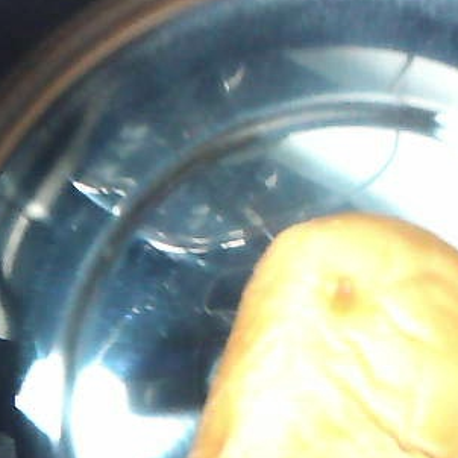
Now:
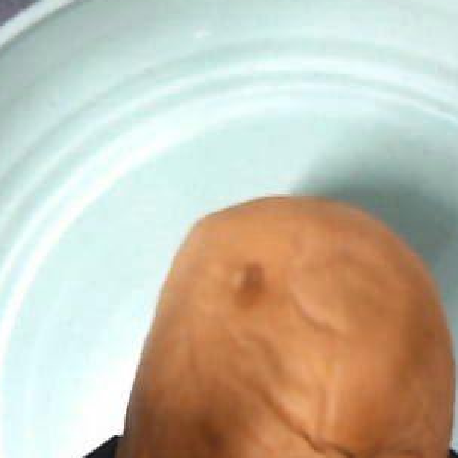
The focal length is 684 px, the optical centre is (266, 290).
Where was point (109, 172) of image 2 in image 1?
out of view
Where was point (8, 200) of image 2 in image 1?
out of view
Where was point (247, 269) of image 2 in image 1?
moved
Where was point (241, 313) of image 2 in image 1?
moved
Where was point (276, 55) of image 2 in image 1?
out of view
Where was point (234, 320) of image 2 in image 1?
moved
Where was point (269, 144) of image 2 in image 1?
out of view
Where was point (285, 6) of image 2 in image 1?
out of view
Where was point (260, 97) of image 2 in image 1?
out of view
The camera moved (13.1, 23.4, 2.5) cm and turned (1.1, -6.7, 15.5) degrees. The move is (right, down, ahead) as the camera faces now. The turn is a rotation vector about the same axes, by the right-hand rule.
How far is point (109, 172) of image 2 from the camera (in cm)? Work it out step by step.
Same point in image 1: out of view, so can't triangulate
Estimated depth ≈ 14.8 cm
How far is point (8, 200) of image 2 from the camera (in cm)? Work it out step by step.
Same point in image 1: out of view, so can't triangulate
Estimated depth ≈ 14.7 cm
